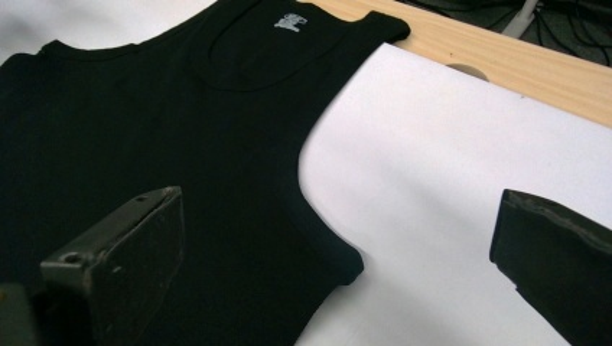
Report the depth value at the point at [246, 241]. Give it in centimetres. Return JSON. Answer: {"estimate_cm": 19.4}
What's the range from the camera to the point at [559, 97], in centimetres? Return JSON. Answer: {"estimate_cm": 25.9}
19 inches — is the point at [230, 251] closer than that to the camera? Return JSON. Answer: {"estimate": true}
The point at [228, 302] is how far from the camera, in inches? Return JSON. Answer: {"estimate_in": 6.9}
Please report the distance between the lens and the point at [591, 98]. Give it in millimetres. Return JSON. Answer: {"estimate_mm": 254}
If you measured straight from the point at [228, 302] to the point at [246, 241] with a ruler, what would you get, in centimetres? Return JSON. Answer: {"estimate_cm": 3.6}
